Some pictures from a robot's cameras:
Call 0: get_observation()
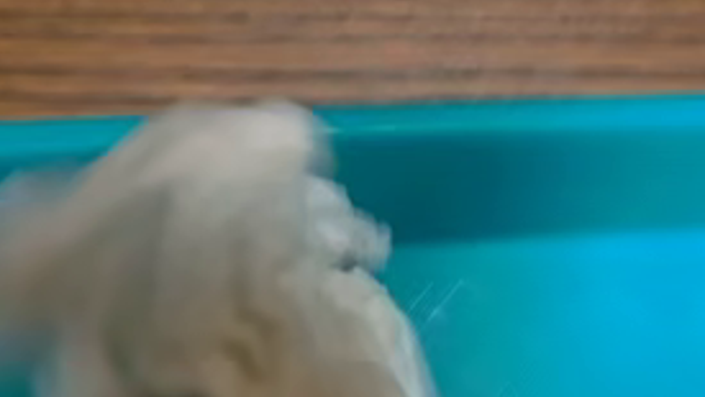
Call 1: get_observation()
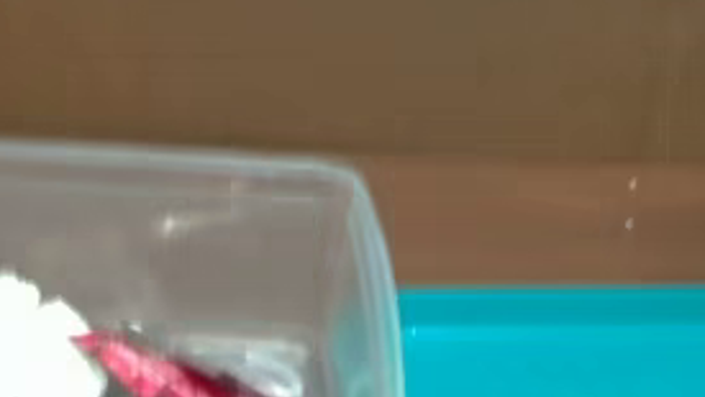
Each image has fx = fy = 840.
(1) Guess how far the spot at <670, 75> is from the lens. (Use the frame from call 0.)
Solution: 124 mm
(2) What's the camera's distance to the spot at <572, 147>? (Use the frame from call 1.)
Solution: 673 mm
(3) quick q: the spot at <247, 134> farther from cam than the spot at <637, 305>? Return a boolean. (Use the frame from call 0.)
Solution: False
